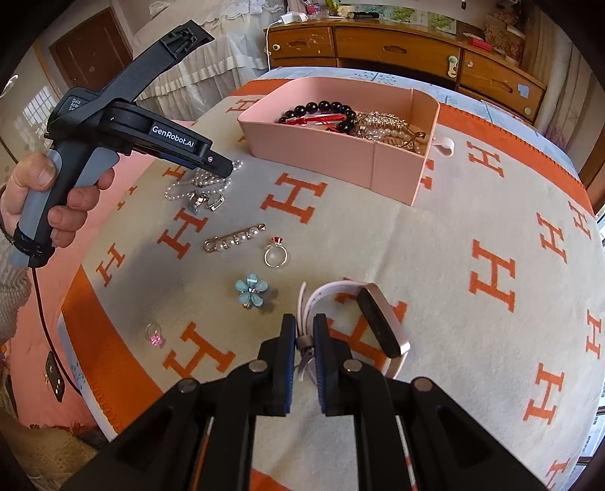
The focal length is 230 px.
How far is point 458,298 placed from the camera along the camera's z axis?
12.7 cm

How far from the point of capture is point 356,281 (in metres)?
0.132

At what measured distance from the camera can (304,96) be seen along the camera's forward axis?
9.35 inches

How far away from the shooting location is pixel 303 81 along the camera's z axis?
22.2cm

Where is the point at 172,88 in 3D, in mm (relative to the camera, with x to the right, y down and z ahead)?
(-864, -1137, 1019)

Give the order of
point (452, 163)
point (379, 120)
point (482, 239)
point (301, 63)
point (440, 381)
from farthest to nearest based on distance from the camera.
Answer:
point (301, 63) > point (379, 120) > point (452, 163) > point (482, 239) > point (440, 381)

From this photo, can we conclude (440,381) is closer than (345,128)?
Yes

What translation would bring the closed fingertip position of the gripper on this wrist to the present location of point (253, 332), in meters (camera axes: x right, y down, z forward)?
(-0.033, 0.010, 0.012)

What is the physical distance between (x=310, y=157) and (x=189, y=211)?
125mm

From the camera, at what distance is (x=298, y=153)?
18.5 cm

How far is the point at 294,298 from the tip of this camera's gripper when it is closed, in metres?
0.023

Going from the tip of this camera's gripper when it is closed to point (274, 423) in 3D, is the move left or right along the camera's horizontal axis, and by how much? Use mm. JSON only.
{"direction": "left", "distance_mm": 18}

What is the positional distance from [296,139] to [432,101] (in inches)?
5.77

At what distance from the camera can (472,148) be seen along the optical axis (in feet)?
0.615

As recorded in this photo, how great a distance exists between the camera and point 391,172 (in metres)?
0.148

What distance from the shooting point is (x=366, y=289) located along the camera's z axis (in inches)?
4.95

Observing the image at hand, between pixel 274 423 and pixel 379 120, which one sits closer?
pixel 274 423

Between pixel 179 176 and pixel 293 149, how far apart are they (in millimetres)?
150

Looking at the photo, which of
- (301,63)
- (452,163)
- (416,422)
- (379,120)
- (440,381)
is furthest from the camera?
(301,63)

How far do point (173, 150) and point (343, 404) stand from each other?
0.170m

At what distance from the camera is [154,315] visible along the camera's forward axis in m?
0.159

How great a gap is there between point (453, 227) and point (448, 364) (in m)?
0.101

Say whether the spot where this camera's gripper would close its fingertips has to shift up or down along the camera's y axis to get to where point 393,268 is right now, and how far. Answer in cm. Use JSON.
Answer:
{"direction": "up", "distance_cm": 3.1}

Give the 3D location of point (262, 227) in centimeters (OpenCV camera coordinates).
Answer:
(-3.1, -2.5, 17.5)

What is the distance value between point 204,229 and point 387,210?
0.153 m

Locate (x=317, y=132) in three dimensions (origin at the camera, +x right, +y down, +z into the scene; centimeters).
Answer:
(1.0, -9.5, 15.3)
